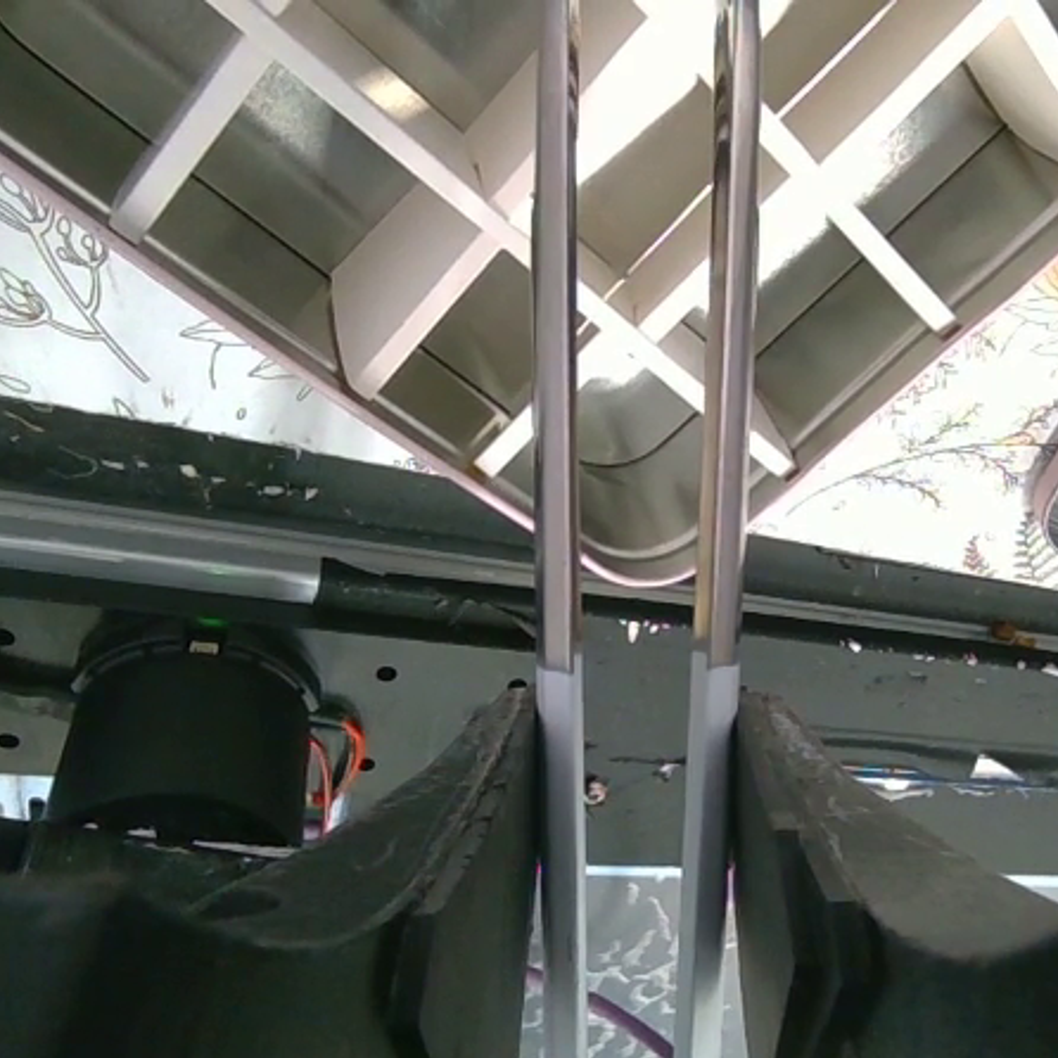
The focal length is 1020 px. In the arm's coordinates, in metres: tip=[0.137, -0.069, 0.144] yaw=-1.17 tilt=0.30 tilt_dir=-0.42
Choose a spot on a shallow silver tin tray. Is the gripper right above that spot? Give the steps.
Shallow silver tin tray: pixel (316, 155)
Spot straight below the gripper: (529, 329)
Offset right in the picture ≈ -0.043 m
Offset up in the picture ≈ 0.045 m
Picture right, in the arm's axes = (cos(yaw), sin(yaw)) = (cos(-1.17), sin(-1.17)) = (0.390, -0.921)
Picture up, in the arm's axes = (-sin(yaw), cos(yaw)) = (0.921, 0.390)
Move = offset right × picture right + offset up × picture up = -0.043 × (0.390, -0.921) + 0.045 × (0.921, 0.390) = (0.025, 0.057) m
Target = tip + move = (0.137, -0.069) + (0.025, 0.057) = (0.162, -0.012) m
Distance to move = √(0.025² + 0.057²) = 0.062 m
Lined up (within 0.02 m)? 0.062 ≥ 0.02, so no
